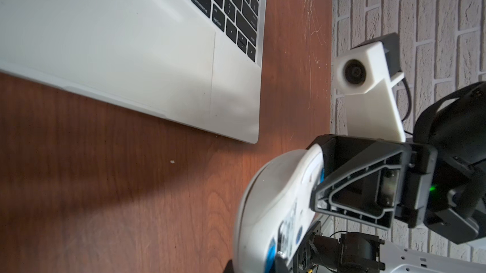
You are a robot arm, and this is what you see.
Operator: Left/right offset of the laptop with respect to the end effector?
Robot: 0.068 m to the left
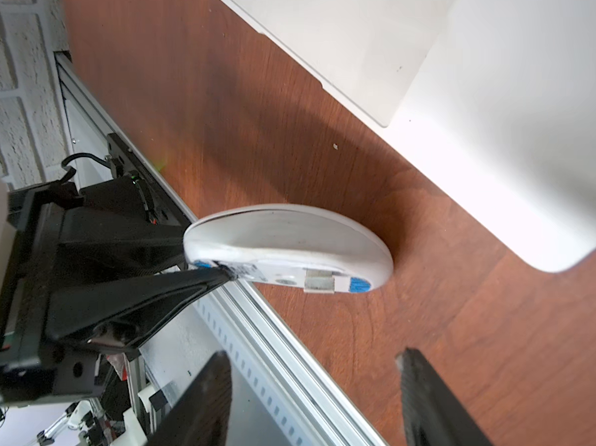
Operator: Left/right offset of the white oval mouse with respect to the end effector?
Robot: 0.020 m to the left
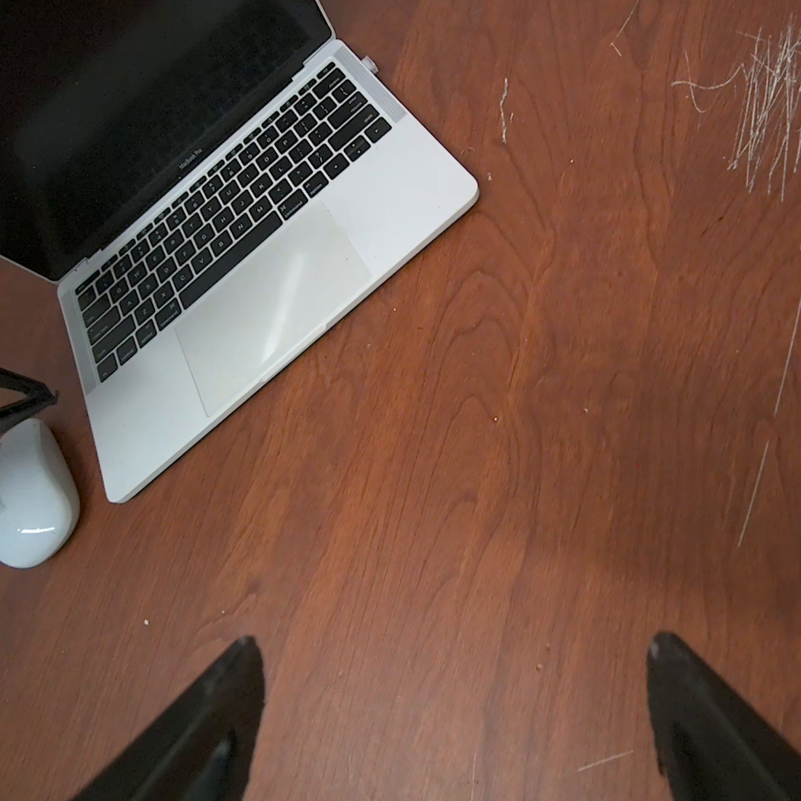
Operator: Left/right offset of the white mouse with respect to the end effector?
Robot: 0.291 m to the left
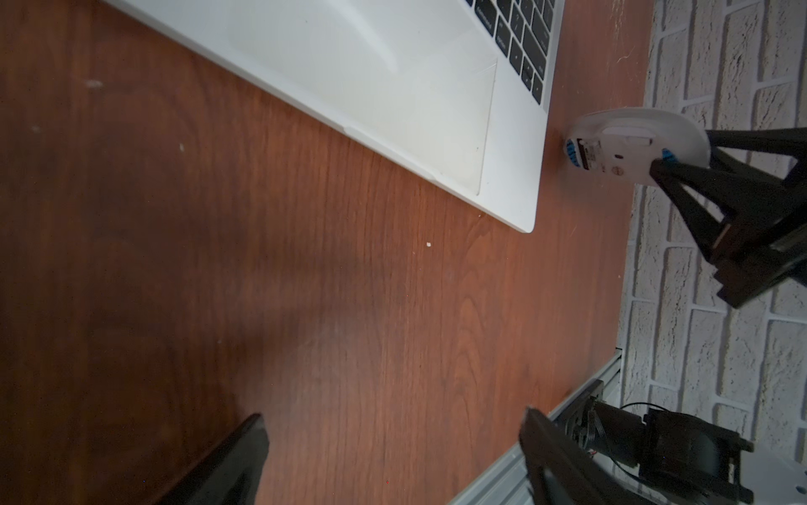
Operator: Left/right offset of the laptop with respect to the end effector?
Robot: 0.015 m to the right
